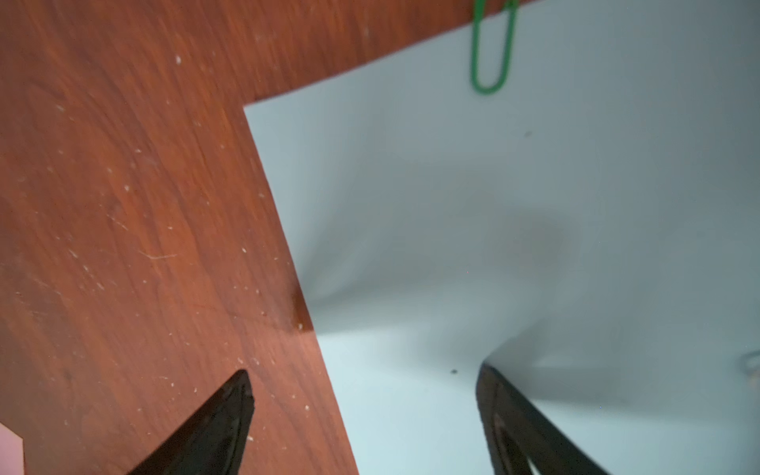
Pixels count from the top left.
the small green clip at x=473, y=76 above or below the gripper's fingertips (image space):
above
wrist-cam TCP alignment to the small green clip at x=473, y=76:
2.7 centimeters right, then 9.1 centimeters up
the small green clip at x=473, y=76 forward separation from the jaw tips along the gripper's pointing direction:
1.7 centimeters
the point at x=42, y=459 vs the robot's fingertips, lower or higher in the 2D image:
lower
